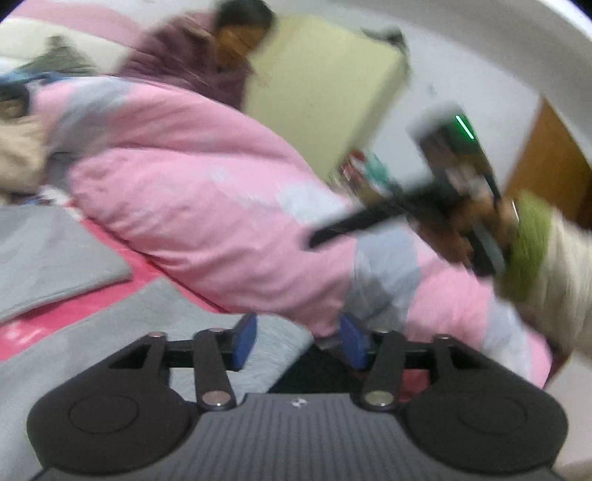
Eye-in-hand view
(1) Compute the depth of pixel 489,255 in camera coordinates. (in m)
Solution: approx. 0.207 metres
(2) So how far away from us is pixel 473,299 in this picture, in m?
Solution: approx. 0.370 metres
(3) What is the distance between the camera and pixel 268,104, in m?
Solution: approx. 1.602 metres
(4) Going by depth from the camera, is pixel 114,133 the nearer one relative to pixel 62,300? (Y/N)
Solution: N
(5) What distance is pixel 138,185 from the camera at, in m?
Solution: approx. 0.385 metres
(6) How far away does pixel 229,342 sit from the point where this was shot, in m?
Solution: approx. 0.104 metres
(7) How far are pixel 268,104 and pixel 489,255 from each other, in m?
Solution: approx. 1.732 metres
(8) How far apart, point to point, are pixel 114,133 and pixel 62,300, in m?
Solution: approx. 0.362 metres
